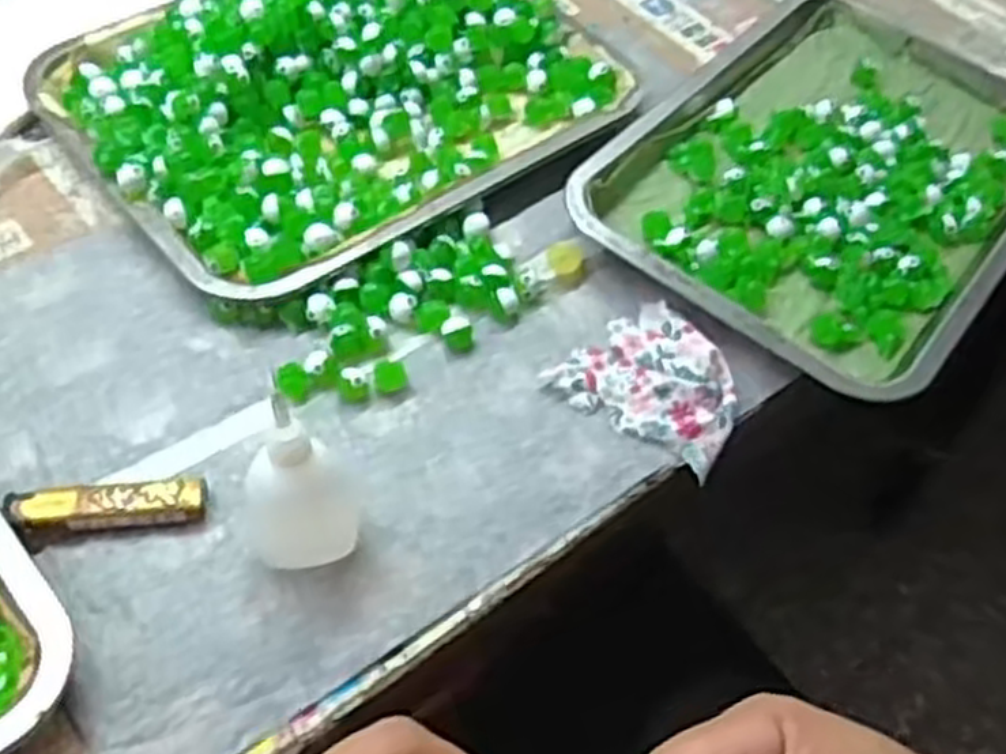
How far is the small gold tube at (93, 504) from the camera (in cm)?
44.0
